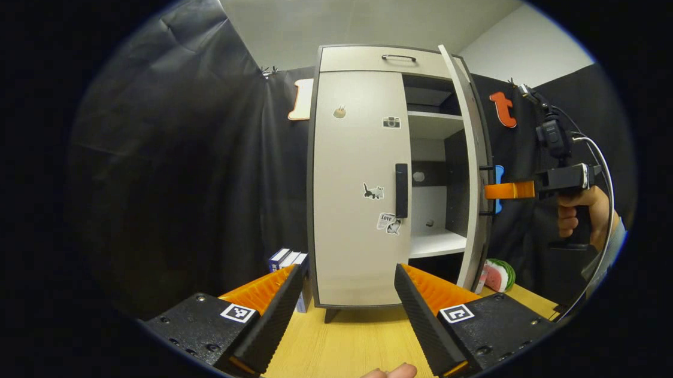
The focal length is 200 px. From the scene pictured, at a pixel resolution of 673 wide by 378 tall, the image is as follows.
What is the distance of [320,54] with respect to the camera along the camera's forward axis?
482 mm

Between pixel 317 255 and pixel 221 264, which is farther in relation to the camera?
pixel 221 264

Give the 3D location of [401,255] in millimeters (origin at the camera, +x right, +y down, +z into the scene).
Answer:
(171, 205, 465)

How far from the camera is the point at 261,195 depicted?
0.96 metres

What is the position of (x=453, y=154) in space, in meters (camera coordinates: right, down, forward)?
(0.453, -0.150, 0.633)

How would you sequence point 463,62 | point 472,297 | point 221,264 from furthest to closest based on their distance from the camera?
1. point 221,264
2. point 463,62
3. point 472,297

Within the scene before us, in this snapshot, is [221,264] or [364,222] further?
[221,264]

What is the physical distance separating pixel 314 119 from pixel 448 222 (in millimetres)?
684

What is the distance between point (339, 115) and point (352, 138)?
81mm

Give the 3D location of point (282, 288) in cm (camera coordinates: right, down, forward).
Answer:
(-3.7, 7.5, 10.8)

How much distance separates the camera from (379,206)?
461 mm

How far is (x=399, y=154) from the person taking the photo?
452mm

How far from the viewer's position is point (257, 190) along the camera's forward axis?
3.062ft

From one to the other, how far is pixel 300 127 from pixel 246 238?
699 mm

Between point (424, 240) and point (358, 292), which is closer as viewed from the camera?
point (358, 292)

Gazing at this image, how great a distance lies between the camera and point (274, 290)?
0.11 metres

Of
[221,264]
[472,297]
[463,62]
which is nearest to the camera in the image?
[472,297]

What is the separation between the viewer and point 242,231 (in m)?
0.81

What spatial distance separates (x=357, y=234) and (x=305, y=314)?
17.87 inches

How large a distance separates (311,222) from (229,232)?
1.576ft

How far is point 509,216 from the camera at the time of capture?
71.2cm

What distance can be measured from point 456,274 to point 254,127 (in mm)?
1194

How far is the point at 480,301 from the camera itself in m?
0.06
